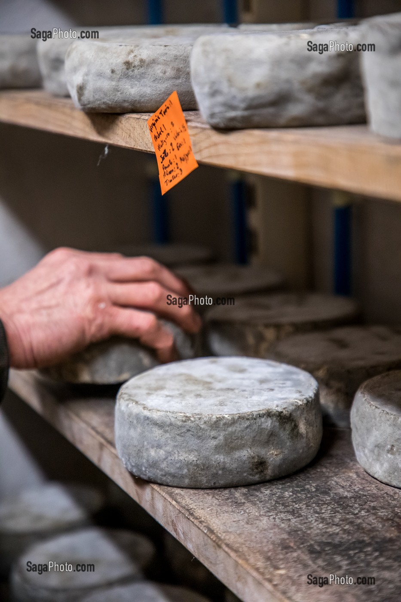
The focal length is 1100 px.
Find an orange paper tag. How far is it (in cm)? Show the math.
Location: (171, 142)
Opposite edges: (172, 92), (175, 183)
Size in the image = sqrt((175 - 172)^2 + (183 - 92)^2) = 91 px
True size: about 7.6 cm
Distance = focal length * true size / size in the image = 1100 * 7.6 / 91 = 91.9 cm
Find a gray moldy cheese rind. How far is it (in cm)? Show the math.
Location: (218, 422)
Opposite edges: (115, 428), (321, 415)
Size in the image = sqrt((321 - 115)^2 + (428 - 415)^2) = 206 px
True size: about 18.1 cm
Distance = focal length * true size / size in the image = 1100 * 18.1 / 206 = 96.7 cm
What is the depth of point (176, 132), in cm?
90.1
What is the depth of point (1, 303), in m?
1.203
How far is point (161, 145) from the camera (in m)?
0.915
